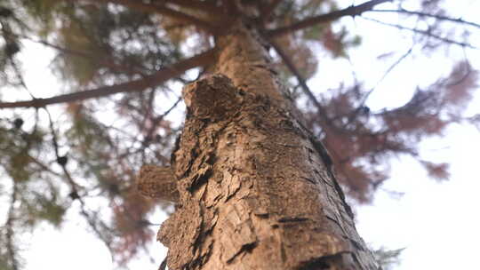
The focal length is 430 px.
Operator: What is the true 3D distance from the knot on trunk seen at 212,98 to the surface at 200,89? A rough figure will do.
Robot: 18 millimetres.
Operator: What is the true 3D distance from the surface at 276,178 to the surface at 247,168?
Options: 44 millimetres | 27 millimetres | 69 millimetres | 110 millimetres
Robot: 27 millimetres
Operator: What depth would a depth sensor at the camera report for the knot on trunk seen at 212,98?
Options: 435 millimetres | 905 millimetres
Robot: 435 millimetres
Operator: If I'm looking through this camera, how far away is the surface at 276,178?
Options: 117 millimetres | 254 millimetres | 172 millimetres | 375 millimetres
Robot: 375 millimetres
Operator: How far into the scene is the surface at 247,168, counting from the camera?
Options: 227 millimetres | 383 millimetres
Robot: 383 millimetres
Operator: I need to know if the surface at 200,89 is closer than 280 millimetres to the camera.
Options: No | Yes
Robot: No
